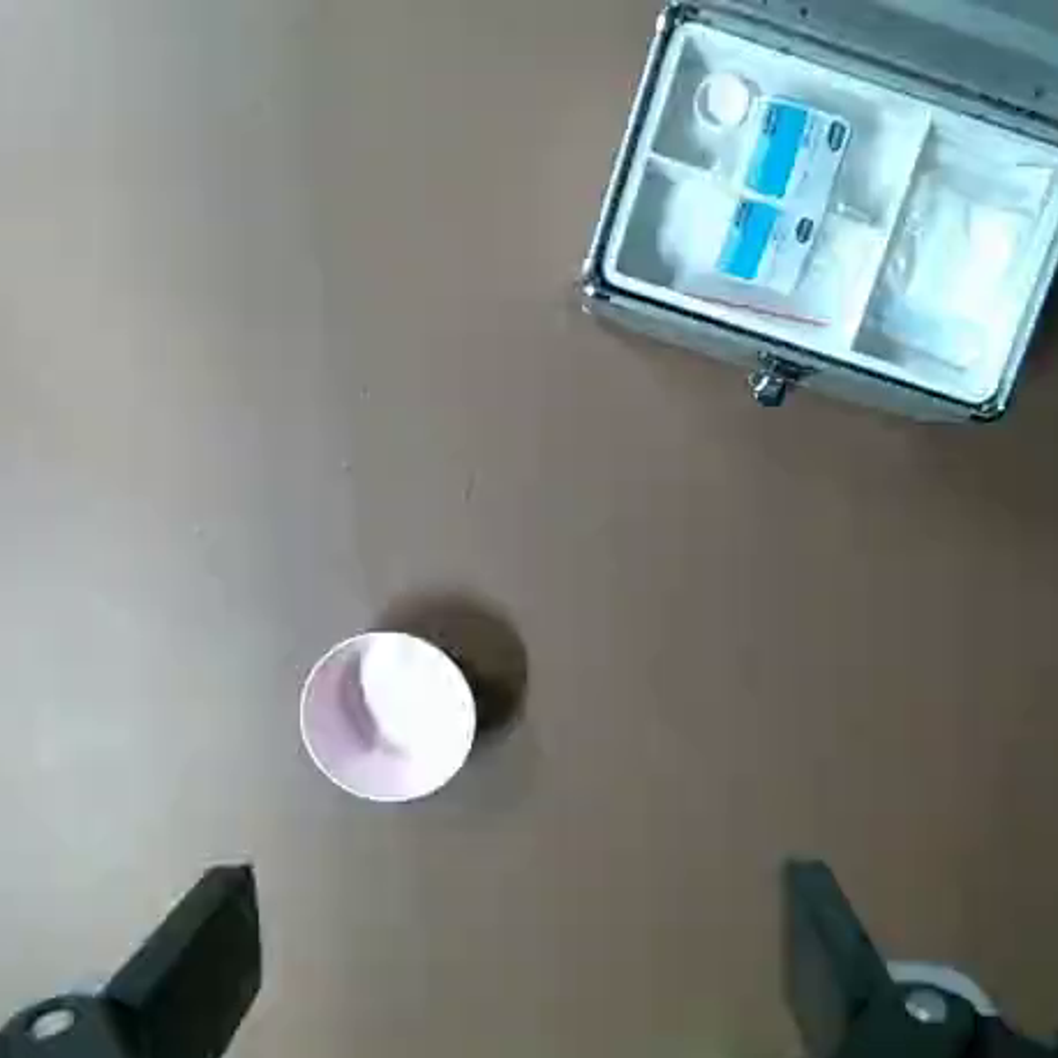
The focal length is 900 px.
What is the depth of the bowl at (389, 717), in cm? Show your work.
Physical span ≈ 11.8 cm
Opposite edges: (388, 631), (388, 802)
Span in the image = 802 − 631 = 171 px
Distance = focal length × physical span / span in the image = 900 × 11.8 / 171 = 62.1 cm
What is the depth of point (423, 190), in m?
0.597
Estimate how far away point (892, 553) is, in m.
0.634
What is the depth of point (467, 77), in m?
0.586
